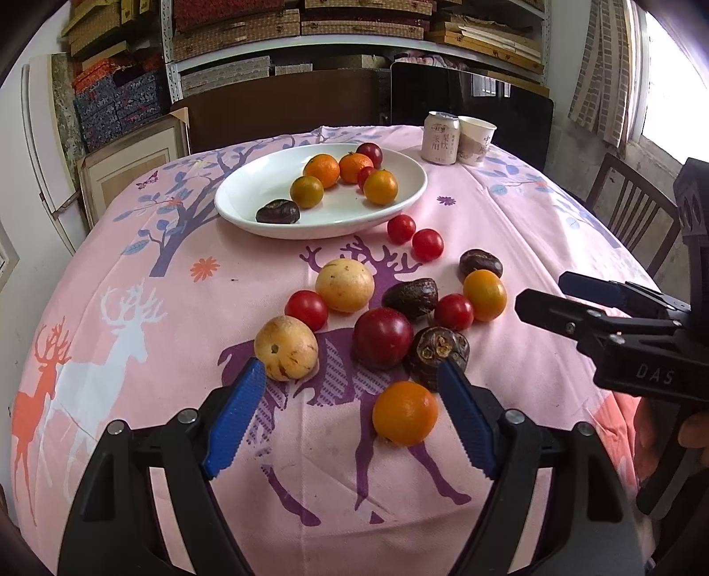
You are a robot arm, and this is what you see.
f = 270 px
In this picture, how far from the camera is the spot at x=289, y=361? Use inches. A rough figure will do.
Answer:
6 inches
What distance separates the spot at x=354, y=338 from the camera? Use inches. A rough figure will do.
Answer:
7 inches
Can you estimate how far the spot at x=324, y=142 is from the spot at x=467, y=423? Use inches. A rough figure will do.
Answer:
21 inches
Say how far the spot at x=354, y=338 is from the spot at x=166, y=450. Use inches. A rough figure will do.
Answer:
5 inches
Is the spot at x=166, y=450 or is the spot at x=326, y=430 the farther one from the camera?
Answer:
the spot at x=326, y=430
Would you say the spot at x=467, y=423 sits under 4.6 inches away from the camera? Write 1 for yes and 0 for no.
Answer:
1
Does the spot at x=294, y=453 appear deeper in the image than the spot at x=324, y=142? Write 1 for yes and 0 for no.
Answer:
0
